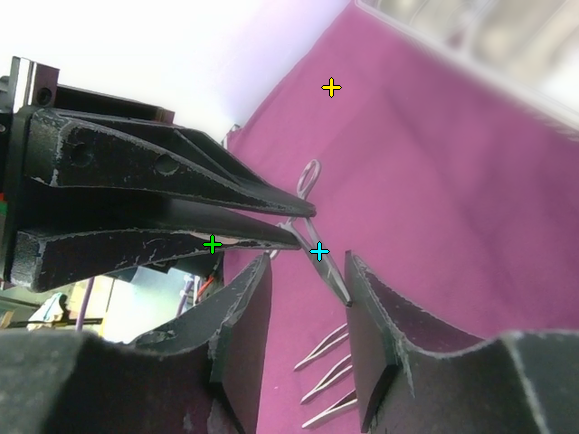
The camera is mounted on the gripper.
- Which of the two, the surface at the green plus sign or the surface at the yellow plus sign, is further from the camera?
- The surface at the yellow plus sign.
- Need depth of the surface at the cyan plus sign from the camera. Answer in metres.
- 0.175 metres.
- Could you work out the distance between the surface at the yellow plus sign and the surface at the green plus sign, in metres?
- 0.386 metres.
